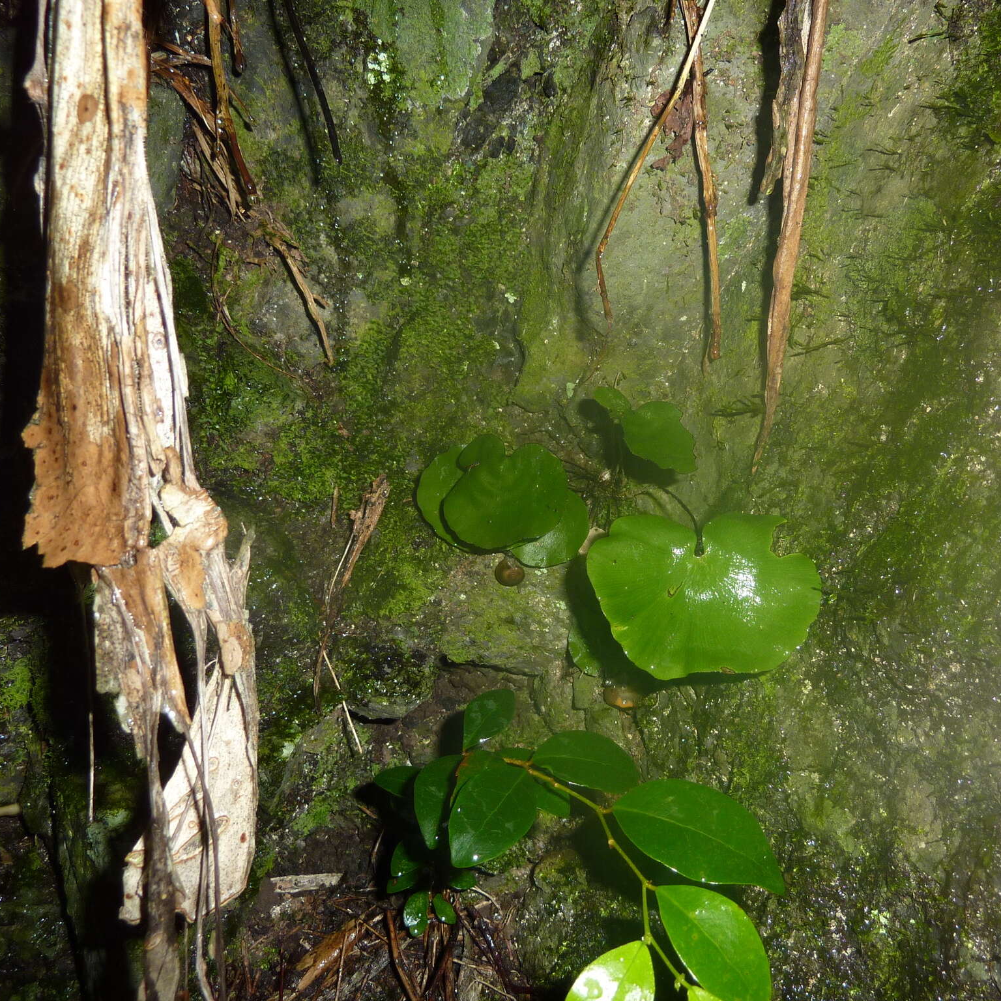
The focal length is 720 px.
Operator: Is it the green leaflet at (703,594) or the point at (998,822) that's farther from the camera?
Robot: Looks like the green leaflet at (703,594).
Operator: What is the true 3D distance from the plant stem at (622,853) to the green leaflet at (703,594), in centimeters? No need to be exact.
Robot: Roughly 5 cm in a straight line.
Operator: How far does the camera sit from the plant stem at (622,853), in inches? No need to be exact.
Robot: Maybe 5 in.
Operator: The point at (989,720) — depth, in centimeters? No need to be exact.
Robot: About 12 cm from the camera.
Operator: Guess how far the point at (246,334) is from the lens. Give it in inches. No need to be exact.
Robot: About 7 in.
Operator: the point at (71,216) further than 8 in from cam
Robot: Nope
